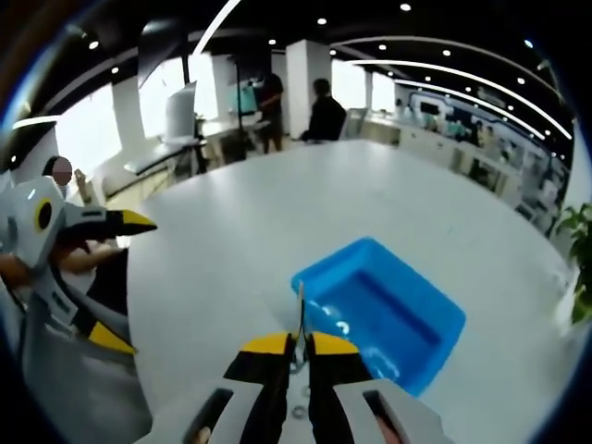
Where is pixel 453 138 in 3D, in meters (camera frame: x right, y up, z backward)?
(3.276, 2.054, -2.776)

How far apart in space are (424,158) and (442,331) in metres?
2.381

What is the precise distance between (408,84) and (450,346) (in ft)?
18.196

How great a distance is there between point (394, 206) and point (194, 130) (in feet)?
2.242

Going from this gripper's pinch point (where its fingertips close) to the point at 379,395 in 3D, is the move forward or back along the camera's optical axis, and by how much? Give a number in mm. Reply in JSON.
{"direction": "back", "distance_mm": 80}

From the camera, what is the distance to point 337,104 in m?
1.402

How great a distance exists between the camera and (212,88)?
8.198 ft

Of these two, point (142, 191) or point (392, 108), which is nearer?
point (142, 191)

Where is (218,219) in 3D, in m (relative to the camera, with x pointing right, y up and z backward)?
(-0.169, 0.034, -0.395)

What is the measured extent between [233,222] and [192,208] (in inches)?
5.85

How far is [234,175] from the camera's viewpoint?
59.1cm

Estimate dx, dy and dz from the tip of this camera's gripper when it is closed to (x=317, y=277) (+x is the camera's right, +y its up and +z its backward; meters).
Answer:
(0.018, 0.014, -0.095)

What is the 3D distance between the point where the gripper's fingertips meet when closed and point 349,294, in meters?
0.136

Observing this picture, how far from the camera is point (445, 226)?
363mm

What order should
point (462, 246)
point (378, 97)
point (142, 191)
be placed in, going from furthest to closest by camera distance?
point (378, 97) > point (142, 191) > point (462, 246)

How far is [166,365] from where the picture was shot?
160 millimetres

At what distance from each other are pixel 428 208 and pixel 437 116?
171.28 inches

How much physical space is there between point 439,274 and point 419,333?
0.416ft

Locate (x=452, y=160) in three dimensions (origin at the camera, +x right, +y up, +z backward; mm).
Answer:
(1811, 882, -1645)

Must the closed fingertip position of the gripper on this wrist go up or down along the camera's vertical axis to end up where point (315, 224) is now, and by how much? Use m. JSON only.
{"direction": "up", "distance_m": 0.083}

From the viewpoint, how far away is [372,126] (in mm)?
2647

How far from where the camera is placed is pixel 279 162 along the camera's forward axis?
67.0 centimetres

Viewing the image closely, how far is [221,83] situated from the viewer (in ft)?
8.294

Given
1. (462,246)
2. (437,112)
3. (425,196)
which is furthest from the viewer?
(437,112)

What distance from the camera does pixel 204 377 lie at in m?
0.159

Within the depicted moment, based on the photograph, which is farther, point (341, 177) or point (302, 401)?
point (341, 177)

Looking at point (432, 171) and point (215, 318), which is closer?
point (215, 318)
